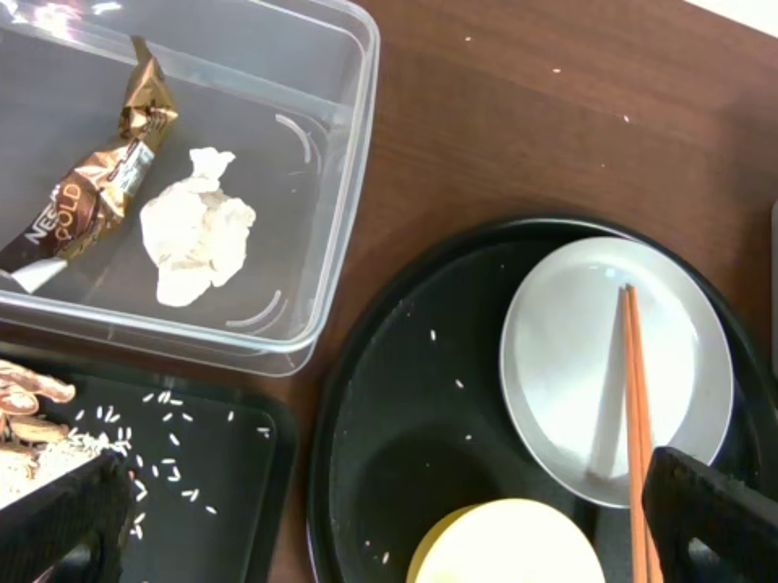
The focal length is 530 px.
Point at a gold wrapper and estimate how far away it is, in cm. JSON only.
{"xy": [94, 191], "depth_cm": 29.4}
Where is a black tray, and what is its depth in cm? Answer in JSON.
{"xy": [418, 451], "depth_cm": 33.9}
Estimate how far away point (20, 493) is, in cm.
27.8
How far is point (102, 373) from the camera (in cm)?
30.3
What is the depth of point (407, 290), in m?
0.354
